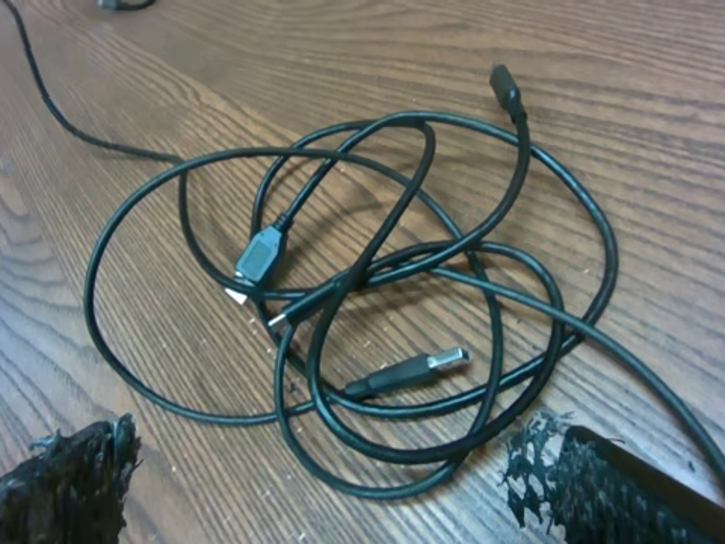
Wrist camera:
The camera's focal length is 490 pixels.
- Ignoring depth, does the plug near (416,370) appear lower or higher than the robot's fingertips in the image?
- higher
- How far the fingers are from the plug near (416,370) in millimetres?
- 96 millimetres
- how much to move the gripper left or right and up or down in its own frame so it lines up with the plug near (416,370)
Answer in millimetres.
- right 25 millimetres and down 41 millimetres
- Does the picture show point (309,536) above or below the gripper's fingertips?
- below
